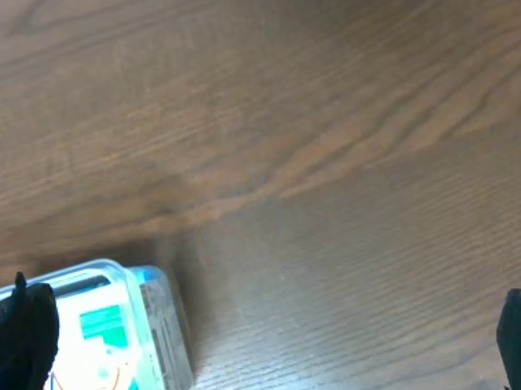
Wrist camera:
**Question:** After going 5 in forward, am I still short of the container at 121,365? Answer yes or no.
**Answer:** yes

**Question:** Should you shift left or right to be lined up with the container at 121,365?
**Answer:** left

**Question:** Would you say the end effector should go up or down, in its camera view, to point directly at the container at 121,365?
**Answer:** down

